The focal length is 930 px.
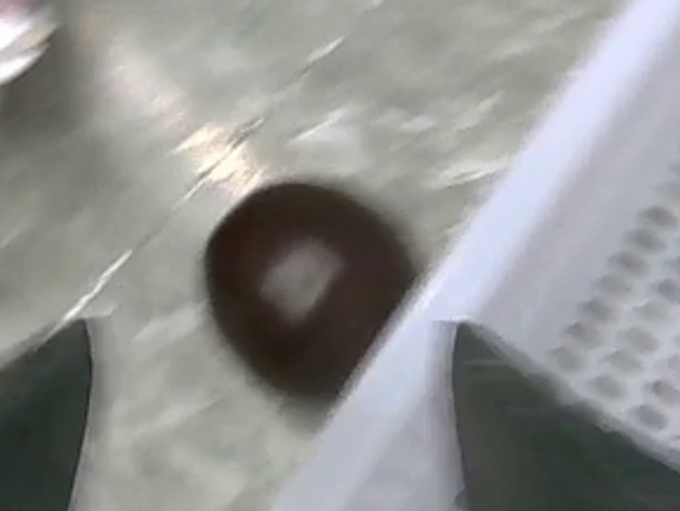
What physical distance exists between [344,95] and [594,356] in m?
0.12

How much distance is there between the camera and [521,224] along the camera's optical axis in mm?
212

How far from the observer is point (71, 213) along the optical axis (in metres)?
0.31

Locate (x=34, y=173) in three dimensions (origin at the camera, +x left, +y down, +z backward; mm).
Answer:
(104, -28, -309)

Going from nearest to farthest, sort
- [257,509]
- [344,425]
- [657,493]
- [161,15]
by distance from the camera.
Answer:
[657,493]
[344,425]
[257,509]
[161,15]

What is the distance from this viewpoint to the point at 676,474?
0.09 meters

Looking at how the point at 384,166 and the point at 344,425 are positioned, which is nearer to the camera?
the point at 344,425

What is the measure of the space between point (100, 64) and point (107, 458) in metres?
0.13

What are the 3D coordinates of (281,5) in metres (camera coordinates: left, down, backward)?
(0.021, -0.087, -0.319)

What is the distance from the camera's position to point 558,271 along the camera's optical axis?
309 mm

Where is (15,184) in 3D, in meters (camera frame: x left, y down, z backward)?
(0.110, -0.024, -0.308)

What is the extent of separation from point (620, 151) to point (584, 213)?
0.077ft

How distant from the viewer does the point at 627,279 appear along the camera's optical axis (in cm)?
31.0

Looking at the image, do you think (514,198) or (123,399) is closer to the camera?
(514,198)

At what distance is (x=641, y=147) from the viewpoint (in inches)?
12.40

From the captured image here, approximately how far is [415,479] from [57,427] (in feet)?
0.65

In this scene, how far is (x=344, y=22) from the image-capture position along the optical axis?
12.57 inches

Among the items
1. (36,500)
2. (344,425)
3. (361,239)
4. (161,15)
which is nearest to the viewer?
(36,500)

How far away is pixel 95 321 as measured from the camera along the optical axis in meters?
0.30

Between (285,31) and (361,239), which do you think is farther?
(285,31)

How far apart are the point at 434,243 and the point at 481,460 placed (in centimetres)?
20.1

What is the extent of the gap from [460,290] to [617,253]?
0.12 metres

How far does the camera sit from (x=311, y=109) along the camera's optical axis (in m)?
0.32
